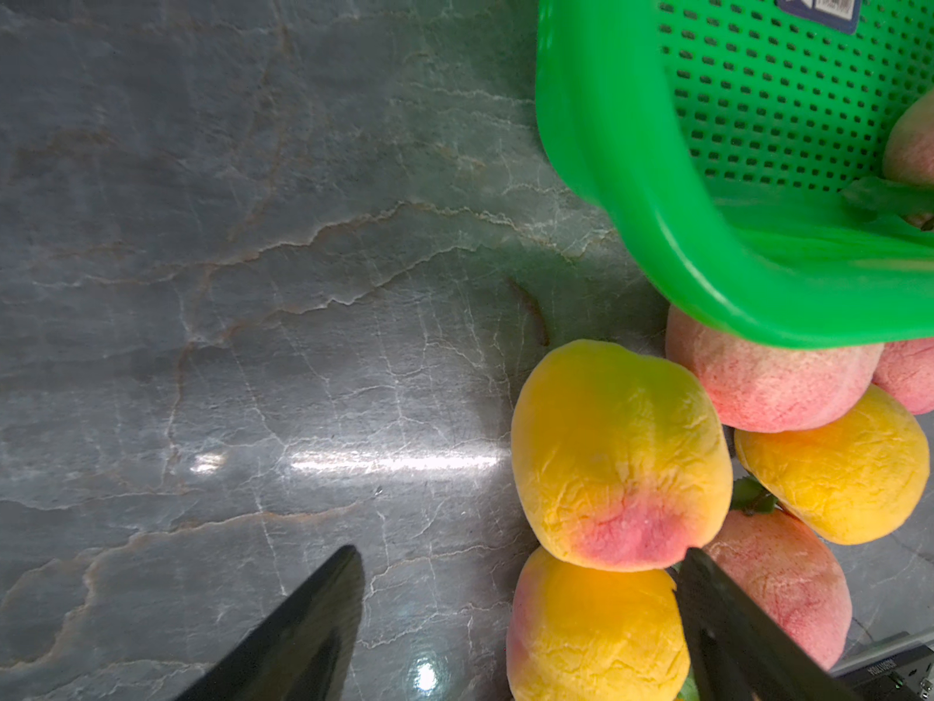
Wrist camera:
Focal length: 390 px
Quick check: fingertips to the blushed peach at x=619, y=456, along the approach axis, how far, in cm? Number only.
2.7

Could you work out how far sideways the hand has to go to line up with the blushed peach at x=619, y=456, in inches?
right by 1.2

